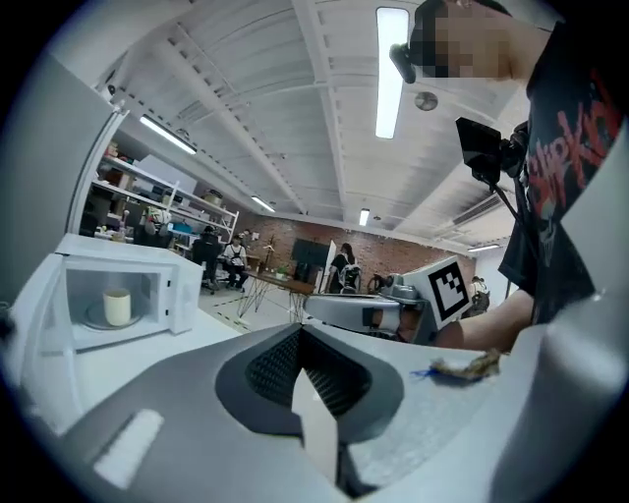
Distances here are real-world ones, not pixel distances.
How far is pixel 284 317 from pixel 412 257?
4.43 m

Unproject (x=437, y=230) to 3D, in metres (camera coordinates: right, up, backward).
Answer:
(3.684, 0.595, -3.770)

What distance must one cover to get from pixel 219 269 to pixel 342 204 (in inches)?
139.83

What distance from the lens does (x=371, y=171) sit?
2.45m

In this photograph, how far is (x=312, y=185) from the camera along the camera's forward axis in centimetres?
351.0

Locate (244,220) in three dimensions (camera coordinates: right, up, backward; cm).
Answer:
(-282.5, 114.4, -537.6)

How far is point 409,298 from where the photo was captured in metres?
0.14

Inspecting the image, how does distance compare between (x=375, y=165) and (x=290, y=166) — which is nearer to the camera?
(x=375, y=165)

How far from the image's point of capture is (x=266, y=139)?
7.038 ft

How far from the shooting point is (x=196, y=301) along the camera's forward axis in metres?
0.44

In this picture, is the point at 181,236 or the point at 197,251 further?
the point at 181,236

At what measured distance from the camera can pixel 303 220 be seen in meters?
5.13

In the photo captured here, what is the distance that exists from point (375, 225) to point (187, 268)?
16.867 ft

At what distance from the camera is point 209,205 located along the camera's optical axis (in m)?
3.19

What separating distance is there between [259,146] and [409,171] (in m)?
2.72

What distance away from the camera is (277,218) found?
5255 mm

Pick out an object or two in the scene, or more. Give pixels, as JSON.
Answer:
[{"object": "cup", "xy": [118, 307]}]
